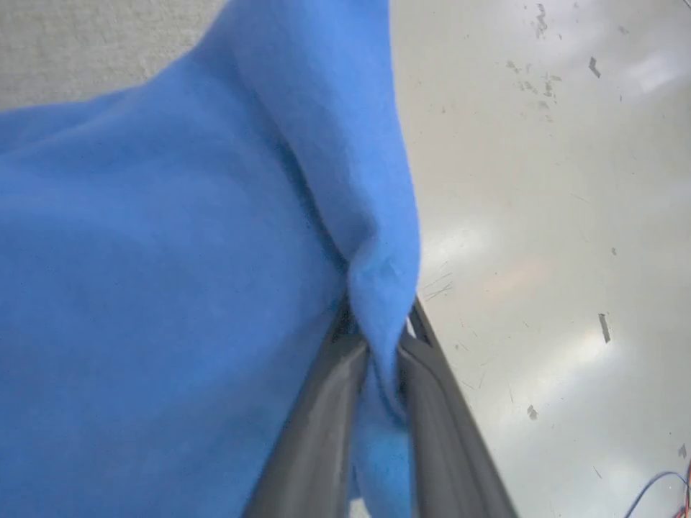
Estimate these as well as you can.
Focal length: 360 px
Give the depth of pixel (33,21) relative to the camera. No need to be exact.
Pixel (33,21) sits about 138 mm away.
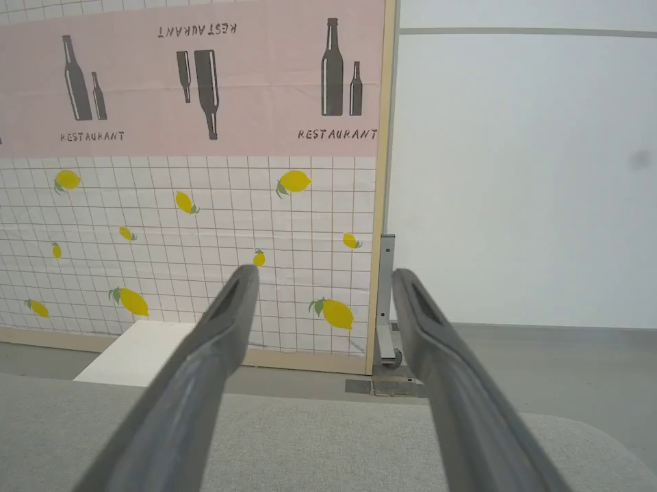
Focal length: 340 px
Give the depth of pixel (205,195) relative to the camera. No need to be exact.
Pixel (205,195) sits about 821 mm away.
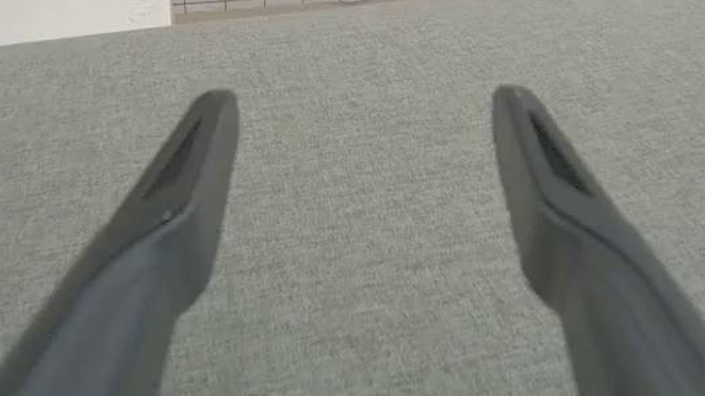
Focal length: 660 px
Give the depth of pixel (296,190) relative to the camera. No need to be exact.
Pixel (296,190) sits about 195 mm away.
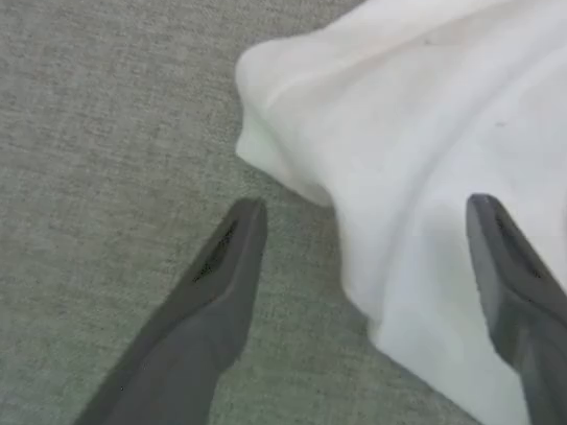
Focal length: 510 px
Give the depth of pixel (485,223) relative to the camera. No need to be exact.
Pixel (485,223) sits about 91 mm away.
